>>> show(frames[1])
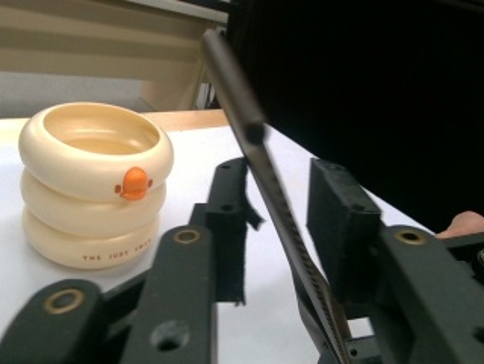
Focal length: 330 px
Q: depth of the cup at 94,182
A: About 20 cm
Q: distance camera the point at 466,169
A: About 99 cm
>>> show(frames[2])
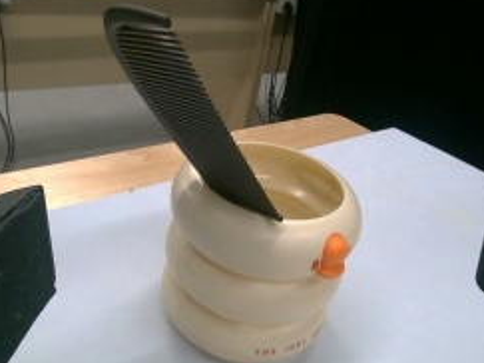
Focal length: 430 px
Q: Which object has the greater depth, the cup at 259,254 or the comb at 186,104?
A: The cup
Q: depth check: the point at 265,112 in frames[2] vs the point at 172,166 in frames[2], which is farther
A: The point at 265,112 in frames[2]
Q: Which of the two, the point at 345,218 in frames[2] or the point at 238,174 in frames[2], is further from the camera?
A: The point at 345,218 in frames[2]
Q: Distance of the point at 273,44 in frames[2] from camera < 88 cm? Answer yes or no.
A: No
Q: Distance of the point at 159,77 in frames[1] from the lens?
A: About 172 cm
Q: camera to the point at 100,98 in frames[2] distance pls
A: About 222 cm
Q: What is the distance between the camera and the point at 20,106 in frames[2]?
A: About 201 cm
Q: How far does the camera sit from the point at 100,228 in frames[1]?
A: About 22 cm
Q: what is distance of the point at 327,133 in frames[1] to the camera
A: About 129 cm
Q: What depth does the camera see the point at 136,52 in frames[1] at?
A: About 156 cm
